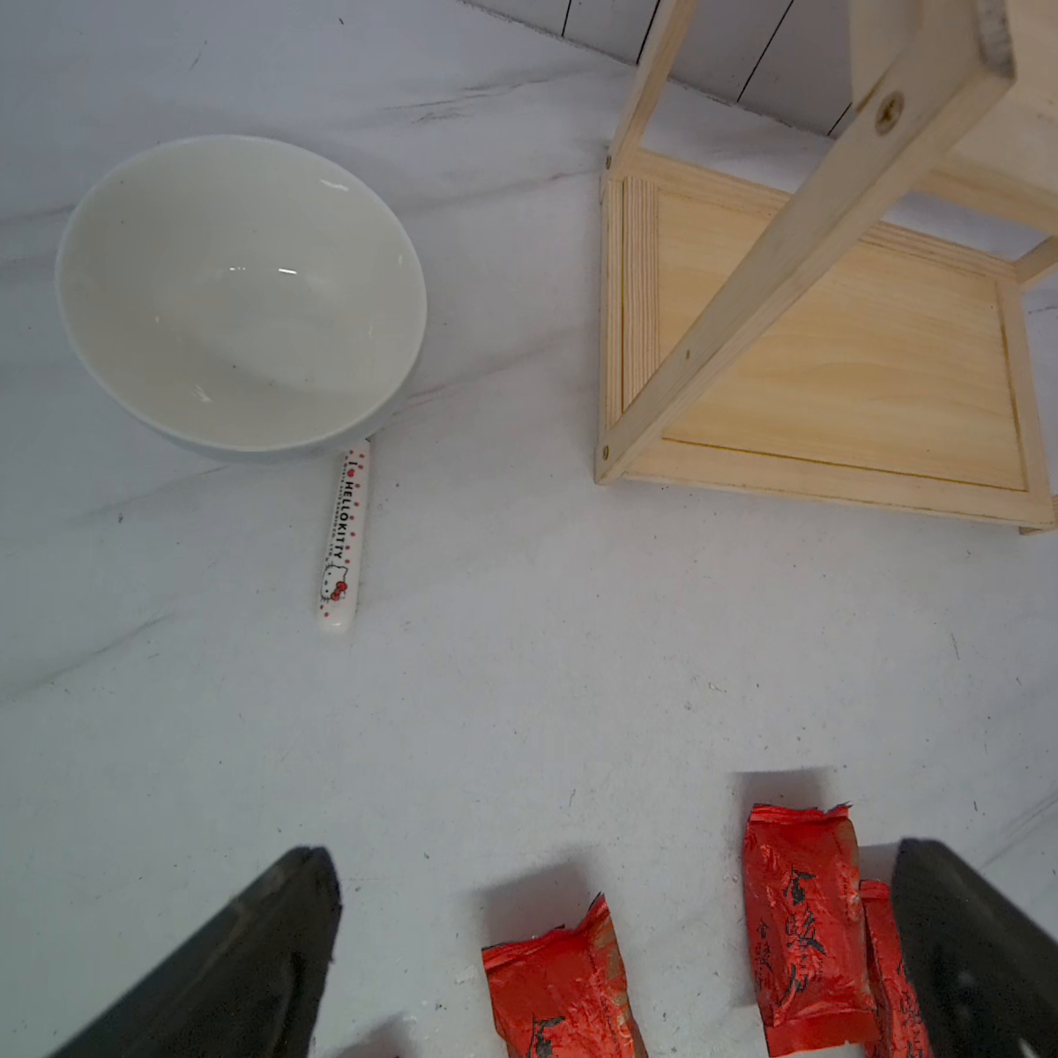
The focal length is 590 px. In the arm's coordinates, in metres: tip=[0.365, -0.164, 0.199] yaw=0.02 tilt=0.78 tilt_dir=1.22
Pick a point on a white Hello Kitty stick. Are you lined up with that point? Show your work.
White Hello Kitty stick: at (336, 607)
Spot straight below the gripper: (459, 755)
Offset right in the picture ≈ -0.055 m
Offset up in the picture ≈ 0.058 m
Picture right, in the arm's axes = (cos(yaw), sin(yaw)) = (cos(0.02), sin(0.02)) = (1.000, 0.020)
Picture up, in the arm's axes = (-sin(yaw), cos(yaw)) = (-0.020, 1.000)
Move = offset right × picture right + offset up × picture up = -0.055 × (1.000, 0.020) + 0.058 × (-0.020, 1.000) = (-0.056, 0.057) m
Goal = tip + move = (0.365, -0.164) + (-0.056, 0.057) = (0.309, -0.107) m
Distance to move = √((-0.056)² + 0.057²) = 0.080 m
Lined up (within 0.02 m)? 0.080 ≥ 0.02, so no
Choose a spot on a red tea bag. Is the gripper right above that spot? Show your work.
Red tea bag: at (554, 979)
Spot straight below the gripper: (459, 755)
Offset right in the picture ≈ 0.037 m
Offset up in the picture ≈ -0.078 m
Picture right, in the arm's axes = (cos(yaw), sin(yaw)) = (cos(0.02), sin(0.02)) = (1.000, 0.020)
Picture up, in the arm's axes = (-sin(yaw), cos(yaw)) = (-0.020, 1.000)
Move = offset right × picture right + offset up × picture up = 0.037 × (1.000, 0.020) + (-0.078) × (-0.020, 1.000) = (0.039, -0.077) m
Goal = tip + move = (0.365, -0.164) + (0.039, -0.077) = (0.404, -0.241) m
Distance to move = √(0.039² + (-0.077)²) = 0.086 m
Lined up (within 0.02 m)? 0.086 ≥ 0.02, so no
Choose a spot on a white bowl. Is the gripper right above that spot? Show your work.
White bowl: at (242, 295)
Spot straight below the gripper: (459, 755)
Offset right in the picture ≈ -0.104 m
Offset up in the picture ≈ 0.184 m
Picture right, in the arm's axes = (cos(yaw), sin(yaw)) = (cos(0.02), sin(0.02)) = (1.000, 0.020)
Picture up, in the arm's axes = (-sin(yaw), cos(yaw)) = (-0.020, 1.000)
Move = offset right × picture right + offset up × picture up = -0.104 × (1.000, 0.020) + 0.184 × (-0.020, 1.000) = (-0.108, 0.182) m
Goal = tip + move = (0.365, -0.164) + (-0.108, 0.182) = (0.257, 0.018) m
Distance to move = √((-0.108)² + 0.182²) = 0.212 m
Lined up (within 0.02 m)? 0.212 ≥ 0.02, so no
